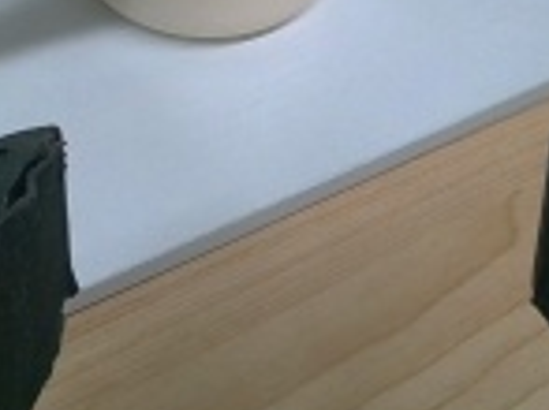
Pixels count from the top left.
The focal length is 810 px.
Compared with the spot at pixel <151, 251>, is the spot at pixel <517, 184> closer to the camera? Return a boolean.
False
Depth to the spot at pixel <532, 24>, please. Answer in inches.
Estimated at 10.3 inches.
how far between the spot at pixel <151, 251> and the spot at pixel <532, 24>
Answer in inches.
Estimated: 5.7 inches.
If you measured straight from the spot at pixel <125, 400> to the spot at pixel <349, 113> with a ruler, what would you get, in inches?
Around 3.9 inches, point to point.
From this vantage point, how far off is the spot at pixel <91, 61>, in inches?
Looks like 9.2 inches.
